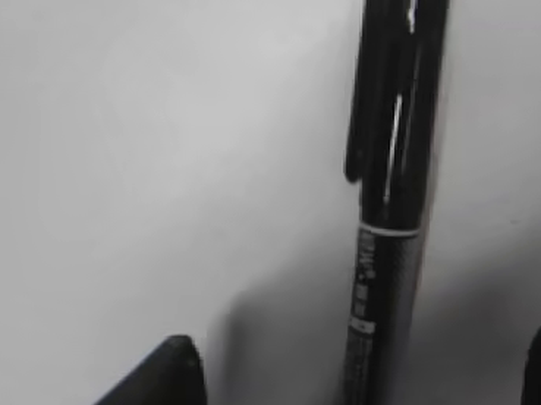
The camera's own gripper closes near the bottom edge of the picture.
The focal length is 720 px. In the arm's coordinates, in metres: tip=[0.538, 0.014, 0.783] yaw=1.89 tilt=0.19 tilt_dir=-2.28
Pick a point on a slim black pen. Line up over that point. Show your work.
Slim black pen: at (384, 253)
Where the gripper would land: (366, 391)
Offset right in the image ~ 0.004 m
Offset up in the image ~ 0.024 m
Image right, in the arm's axes = (cos(yaw), sin(yaw)) = (cos(1.89), sin(1.89)) = (-0.314, 0.949)
Image up, in the arm's axes = (-sin(yaw), cos(yaw)) = (-0.949, -0.314)
Move = offset right * image right + offset up * image up = 0.004 * (-0.314, 0.949) + 0.024 * (-0.949, -0.314) = (-0.024, -0.004) m
Goal = tip + move = (0.538, 0.014) + (-0.024, -0.004) = (0.514, 0.010) m
Distance to move = sqrt((-0.024)**2 + (-0.004)**2) = 0.024 m
Lined up to begin with (within 0.02 m)? 0.024 >= 0.02, so no
